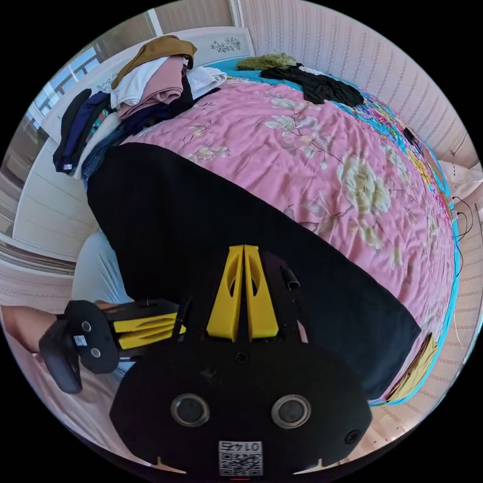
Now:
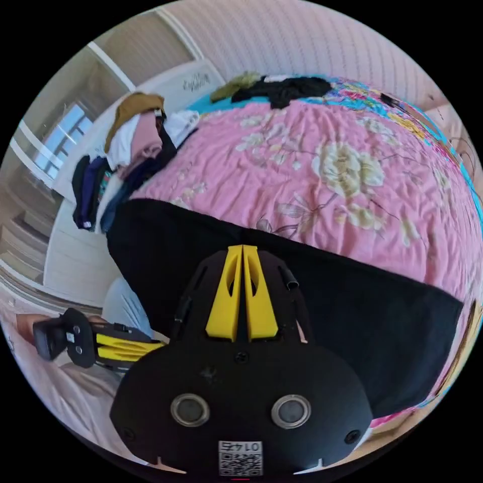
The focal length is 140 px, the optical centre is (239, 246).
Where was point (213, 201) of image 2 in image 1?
[237, 170]
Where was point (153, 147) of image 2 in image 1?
[171, 93]
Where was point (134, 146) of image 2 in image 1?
[149, 86]
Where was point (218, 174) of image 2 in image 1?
[243, 143]
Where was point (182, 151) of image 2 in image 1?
[199, 106]
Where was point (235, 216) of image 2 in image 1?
[261, 194]
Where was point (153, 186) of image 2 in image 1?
[157, 134]
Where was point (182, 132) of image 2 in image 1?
[206, 87]
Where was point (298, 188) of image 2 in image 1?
[322, 188]
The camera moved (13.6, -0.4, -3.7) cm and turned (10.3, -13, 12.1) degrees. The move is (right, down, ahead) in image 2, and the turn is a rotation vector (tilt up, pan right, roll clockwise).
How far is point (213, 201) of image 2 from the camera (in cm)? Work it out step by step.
In image 1: (237, 170)
Lens distortion: too large to triangulate
Depth ≈ 48.1 cm
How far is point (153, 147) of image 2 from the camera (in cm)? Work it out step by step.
In image 1: (171, 93)
Lens distortion: too large to triangulate
Depth ≈ 58.6 cm
